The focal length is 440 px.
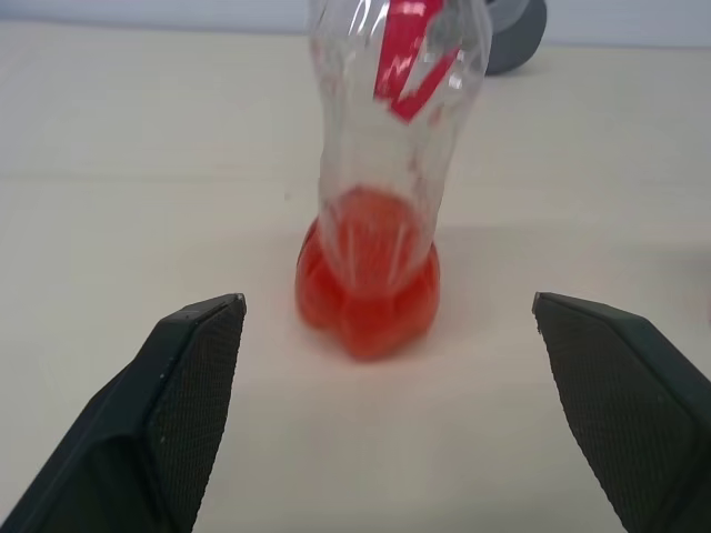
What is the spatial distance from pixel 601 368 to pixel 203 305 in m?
0.08

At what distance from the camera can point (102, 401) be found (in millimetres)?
61

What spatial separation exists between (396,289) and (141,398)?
0.11 m

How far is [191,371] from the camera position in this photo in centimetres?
7.1

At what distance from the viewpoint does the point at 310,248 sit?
7.15 inches

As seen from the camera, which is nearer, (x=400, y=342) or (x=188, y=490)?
(x=188, y=490)

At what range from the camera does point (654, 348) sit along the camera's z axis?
6.9cm

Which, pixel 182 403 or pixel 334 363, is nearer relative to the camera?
pixel 182 403

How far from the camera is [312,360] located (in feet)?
0.58

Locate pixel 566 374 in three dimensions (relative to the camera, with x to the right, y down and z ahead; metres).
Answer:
(0.043, 0.022, 0.088)

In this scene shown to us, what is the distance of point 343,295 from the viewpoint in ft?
0.55

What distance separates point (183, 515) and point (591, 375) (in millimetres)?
74

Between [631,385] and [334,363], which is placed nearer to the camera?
[631,385]

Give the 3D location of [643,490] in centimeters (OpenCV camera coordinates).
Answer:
(4.4, 3.4, 6.6)

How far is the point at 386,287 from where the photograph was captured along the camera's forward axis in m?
0.16

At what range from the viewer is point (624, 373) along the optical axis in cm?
7.1

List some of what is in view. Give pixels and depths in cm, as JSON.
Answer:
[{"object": "drink", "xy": [367, 291], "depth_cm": 16.2}]
